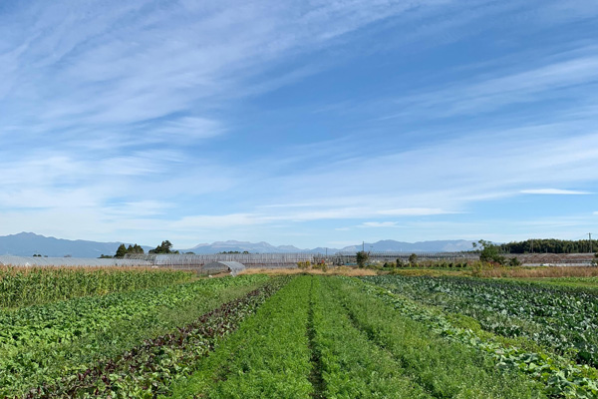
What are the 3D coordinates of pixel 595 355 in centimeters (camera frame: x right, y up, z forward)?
(767, -404, 1138)

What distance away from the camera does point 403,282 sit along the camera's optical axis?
40531 mm

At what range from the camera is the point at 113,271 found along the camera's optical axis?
3859 cm

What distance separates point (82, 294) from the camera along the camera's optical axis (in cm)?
3025

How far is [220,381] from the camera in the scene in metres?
9.78

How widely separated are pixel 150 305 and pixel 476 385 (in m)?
17.0

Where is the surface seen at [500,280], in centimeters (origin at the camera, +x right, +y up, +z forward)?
(1991, -801, 4341)

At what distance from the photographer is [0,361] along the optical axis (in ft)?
33.7

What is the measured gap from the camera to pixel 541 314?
67.2 feet

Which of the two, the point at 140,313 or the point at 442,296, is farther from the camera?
the point at 442,296

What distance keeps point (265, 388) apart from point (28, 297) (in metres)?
23.2

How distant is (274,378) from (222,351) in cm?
359

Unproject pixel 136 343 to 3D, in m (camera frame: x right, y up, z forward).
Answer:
(-4.89, -4.32, 13.21)

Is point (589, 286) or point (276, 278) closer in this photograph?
point (589, 286)

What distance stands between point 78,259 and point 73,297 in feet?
109

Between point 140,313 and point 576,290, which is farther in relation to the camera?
point 576,290

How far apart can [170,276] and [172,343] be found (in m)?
37.3

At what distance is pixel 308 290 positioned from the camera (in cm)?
3003

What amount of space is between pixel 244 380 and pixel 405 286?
2779 cm

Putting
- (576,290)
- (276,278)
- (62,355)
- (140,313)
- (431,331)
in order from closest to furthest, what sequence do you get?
(62,355), (431,331), (140,313), (576,290), (276,278)

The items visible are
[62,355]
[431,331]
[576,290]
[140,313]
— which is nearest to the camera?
[62,355]

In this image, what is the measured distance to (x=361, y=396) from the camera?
837 centimetres

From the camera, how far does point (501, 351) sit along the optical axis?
36.2ft
